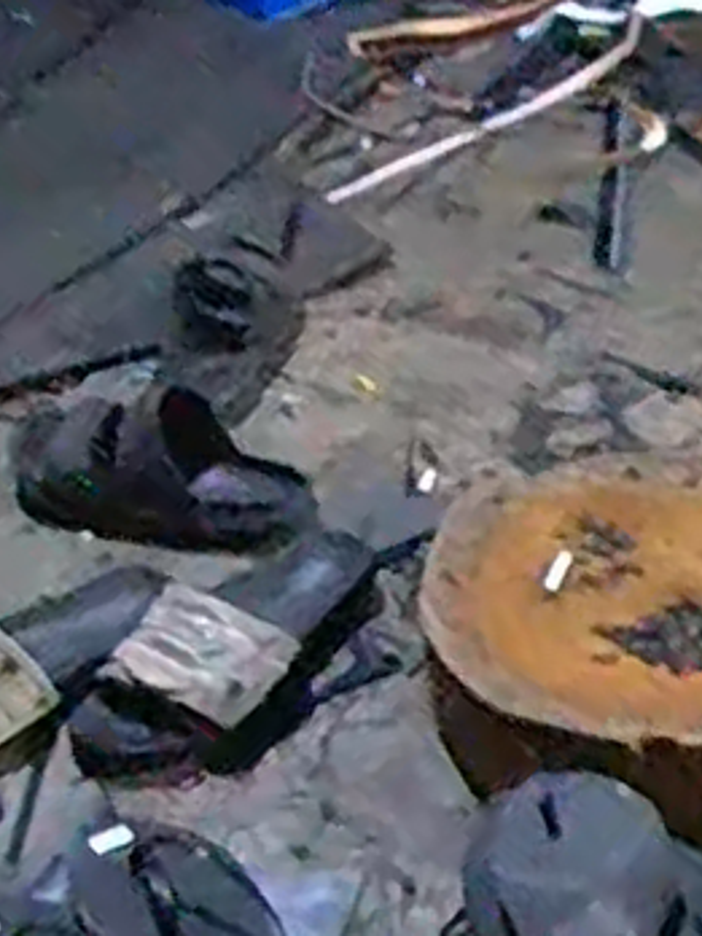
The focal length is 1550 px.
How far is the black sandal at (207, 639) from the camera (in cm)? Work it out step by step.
Opposite edges: (336, 531), (122, 787)
Real size ~ 23.0 cm
Size in pixels = sqrt((336 - 122)**2 + (787 - 531)**2) = 334 px
Depth = focal length * real size / size in pixels = 1550 * 23.0 / 334 = 106.7 cm
